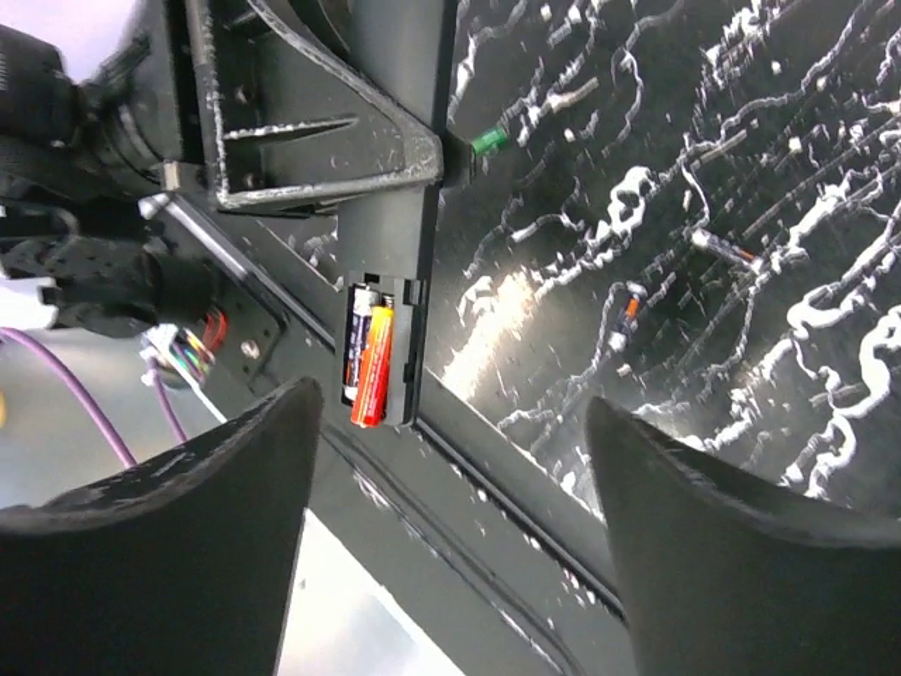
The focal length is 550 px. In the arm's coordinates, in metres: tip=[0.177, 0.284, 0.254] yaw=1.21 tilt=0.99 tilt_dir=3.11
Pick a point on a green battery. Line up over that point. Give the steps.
Green battery: at (489, 141)
Going straight down, the gripper lands at: (611, 385)
Error right in the image ≈ -0.080 m
Error up in the image ≈ 0.174 m
Image right, in the arm's axes = (cos(yaw), sin(yaw)) = (cos(1.21), sin(1.21)) = (0.353, 0.936)
Image up, in the arm's axes = (-sin(yaw), cos(yaw)) = (-0.936, 0.353)
Move = error right × image right + error up × image up = -0.080 × (0.353, 0.936) + 0.174 × (-0.936, 0.353) = (-0.191, -0.013) m
New position = tip + move = (0.177, 0.284) + (-0.191, -0.013) = (-0.014, 0.271) m
Length of the move = √((-0.191)² + (-0.013)²) = 0.191 m
Lined up before the move (within 0.02 m)? 0.191 ≥ 0.02, so no
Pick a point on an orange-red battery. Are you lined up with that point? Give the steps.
Orange-red battery: at (368, 411)
Going straight down, the gripper lands at: (611, 385)
Error right in the image ≈ -0.048 m
Error up in the image ≈ -0.002 m
Image right, in the arm's axes = (cos(yaw), sin(yaw)) = (cos(1.21), sin(1.21)) = (0.353, 0.936)
Image up, in the arm's axes = (-sin(yaw), cos(yaw)) = (-0.936, 0.353)
Move = error right × image right + error up × image up = -0.048 × (0.353, 0.936) + (-0.002) × (-0.936, 0.353) = (-0.015, -0.046) m
New position = tip + move = (0.177, 0.284) + (-0.015, -0.046) = (0.162, 0.238) m
Length of the move = √((-0.015)² + (-0.046)²) = 0.048 m
Lined up (within 0.02 m)? 0.048 ≥ 0.02, so no
